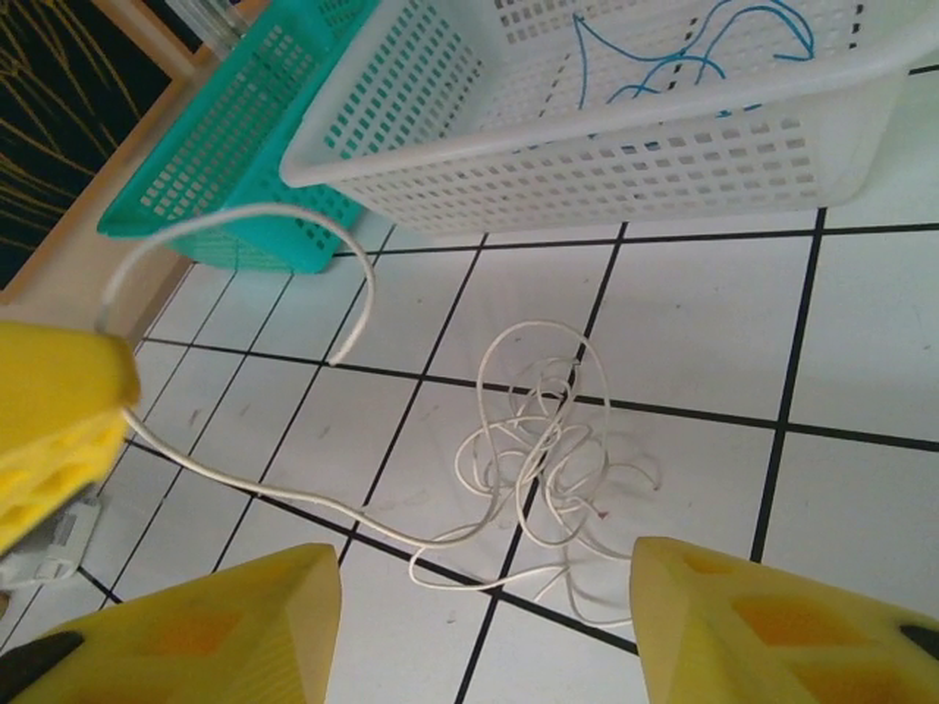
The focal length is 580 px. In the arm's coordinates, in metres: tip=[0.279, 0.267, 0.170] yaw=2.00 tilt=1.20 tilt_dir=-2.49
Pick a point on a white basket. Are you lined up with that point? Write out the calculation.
White basket: at (448, 123)
Spot straight below the gripper: (712, 703)
Gap right in the picture ≈ -0.088 m
Gap up in the picture ≈ 0.403 m
Picture right, in the arm's axes = (cos(yaw), sin(yaw)) = (cos(2.00), sin(2.00)) = (-0.416, 0.909)
Picture up, in the arm's axes = (-sin(yaw), cos(yaw)) = (-0.909, -0.416)
Move = gap right · picture right + gap up · picture up = -0.088 · (-0.416, 0.909) + 0.403 · (-0.909, -0.416) = (-0.330, -0.248) m
Goal = tip + move = (0.279, 0.267) + (-0.330, -0.248) = (-0.051, 0.019) m
Length of the move = √((-0.330)² + (-0.248)²) = 0.413 m
Lined up (within 0.02 m)? 0.413 ≥ 0.02, so no
